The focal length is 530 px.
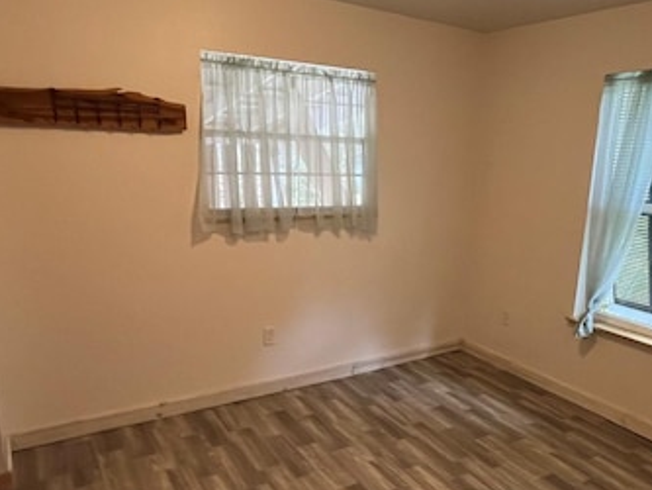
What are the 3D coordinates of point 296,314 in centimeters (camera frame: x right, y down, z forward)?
(-16, 46, 340)

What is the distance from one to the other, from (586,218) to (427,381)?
58.5 inches

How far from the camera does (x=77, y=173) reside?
2787mm

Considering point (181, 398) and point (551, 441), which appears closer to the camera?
point (551, 441)

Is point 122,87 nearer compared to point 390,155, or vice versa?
point 122,87

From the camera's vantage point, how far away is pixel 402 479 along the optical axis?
7.81ft

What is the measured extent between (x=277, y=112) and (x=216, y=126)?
1.15ft

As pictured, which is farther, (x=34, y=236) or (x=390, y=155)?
(x=390, y=155)

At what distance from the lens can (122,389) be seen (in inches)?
118

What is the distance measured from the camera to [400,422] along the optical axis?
2934 mm

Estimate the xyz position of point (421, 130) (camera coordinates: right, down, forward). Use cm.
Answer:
(68, -76, 365)

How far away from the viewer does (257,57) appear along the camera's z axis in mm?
3068

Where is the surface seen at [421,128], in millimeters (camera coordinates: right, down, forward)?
(680, -770, 3650)

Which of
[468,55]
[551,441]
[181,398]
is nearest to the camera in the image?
[551,441]

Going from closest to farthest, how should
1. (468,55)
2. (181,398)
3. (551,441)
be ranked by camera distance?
(551,441) → (181,398) → (468,55)

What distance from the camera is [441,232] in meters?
3.85

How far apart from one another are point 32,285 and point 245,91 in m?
1.44

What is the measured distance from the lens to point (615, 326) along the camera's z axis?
2918 millimetres

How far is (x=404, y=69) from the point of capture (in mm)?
3516

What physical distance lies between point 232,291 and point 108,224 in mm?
728

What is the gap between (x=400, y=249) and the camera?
3.71 meters

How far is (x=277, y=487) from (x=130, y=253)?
4.67 ft

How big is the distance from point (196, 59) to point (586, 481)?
9.43 feet
